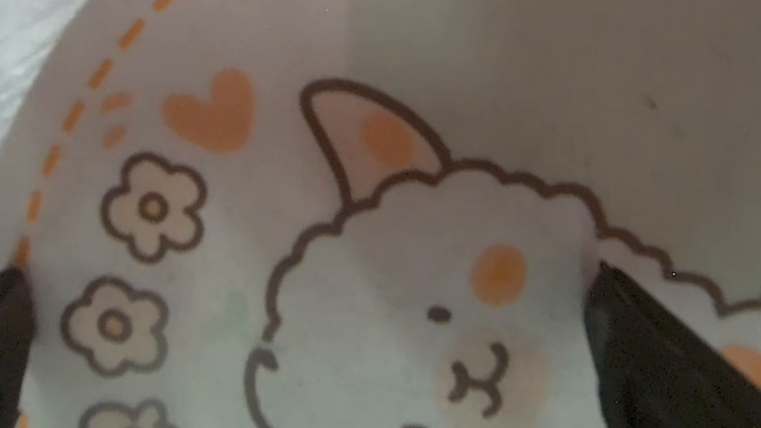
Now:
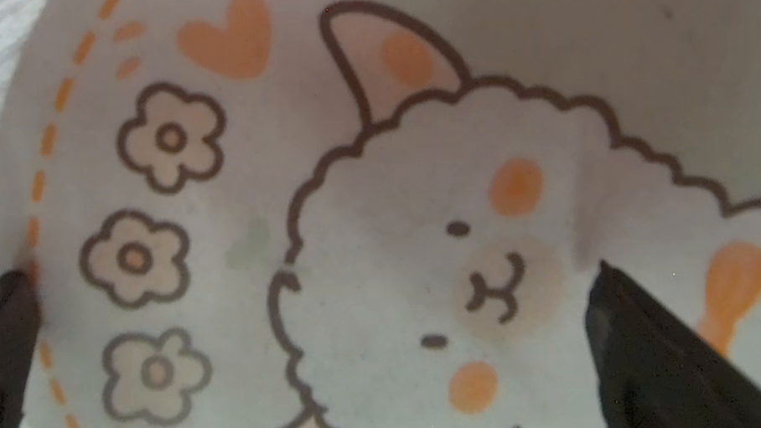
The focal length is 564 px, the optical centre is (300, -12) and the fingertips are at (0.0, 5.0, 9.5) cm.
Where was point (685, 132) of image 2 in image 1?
[674, 225]
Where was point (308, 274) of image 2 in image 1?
[285, 352]
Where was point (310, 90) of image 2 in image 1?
[290, 166]
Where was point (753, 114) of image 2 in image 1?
[746, 210]
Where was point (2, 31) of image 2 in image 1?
out of view
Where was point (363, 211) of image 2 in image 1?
[342, 291]
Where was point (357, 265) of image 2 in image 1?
[335, 347]
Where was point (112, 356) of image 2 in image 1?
[88, 425]
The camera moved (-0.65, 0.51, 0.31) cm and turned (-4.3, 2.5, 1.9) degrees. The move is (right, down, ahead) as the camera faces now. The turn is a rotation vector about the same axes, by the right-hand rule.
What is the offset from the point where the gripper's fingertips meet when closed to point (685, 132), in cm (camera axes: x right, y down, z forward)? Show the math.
In image 1: (674, 225)
Lens distortion: small
Corrected for the turn = (674, 225) rotated by (4.3, -2.5, -1.9) degrees = (637, 160)
Shift in x = 637 - 685 = -48 px
Pixels from centre = 637 - 300 = 337 px
Depth = (focal length × move right - pixels from centre × move ahead) / shift = (564 × (-0.65) - 337 × 0.31) / (-48) = (-366.6 - 104.47) / (-48) = -471.07 / (-48) = 9.8 cm
Right of the camera ≈ 6.7 cm
Down from the camera ≈ 2.3 cm
Offset = (right, down, depth) - fingertips = (6.7, 2.3, 9.8) - (0.0, 5.0, 9.5) = (6.7, -2.7, 0.3) cm
Is that point where the fingertips would close? no
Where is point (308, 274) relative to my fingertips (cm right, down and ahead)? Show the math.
In image 1: (285, 352)
Lens distortion: small
Corrected for the turn = (285, 352) rotated by (4.3, -2.5, -1.9) degrees = (272, 296)
Shift in x = 272 - 308 = -36 px
Pixels from centre = 272 - 300 = -28 px
Depth = (focal length × move right - pixels from centre × move ahead) / shift = (564 × (-0.65) - (-28) × 0.31) / (-36) = (-366.6 - (-8.68)) / (-36) = -357.92 / (-36) = 9.9 cm
Right of the camera ≈ 0.1 cm
Down from the camera ≈ 4.7 cm
Offset = (right, down, depth) - fingertips = (0.1, 4.7, 9.9) - (0.0, 5.0, 9.5) = (0.1, -0.3, 0.4) cm
Is that point where the fingertips would close? maybe
